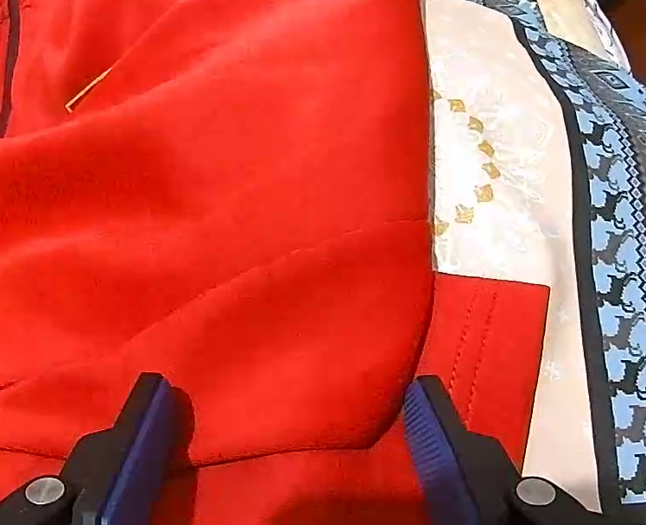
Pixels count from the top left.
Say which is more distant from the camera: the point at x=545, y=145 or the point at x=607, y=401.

The point at x=545, y=145.

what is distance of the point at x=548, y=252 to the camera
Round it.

Approximately 6 inches.

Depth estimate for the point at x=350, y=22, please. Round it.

Approximately 6 inches.

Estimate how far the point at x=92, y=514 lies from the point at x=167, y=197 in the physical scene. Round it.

Approximately 4 inches.

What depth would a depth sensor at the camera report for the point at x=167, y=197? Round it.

Approximately 6 inches.

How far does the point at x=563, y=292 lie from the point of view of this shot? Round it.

Approximately 6 inches.

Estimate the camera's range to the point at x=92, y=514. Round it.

Approximately 3 inches.

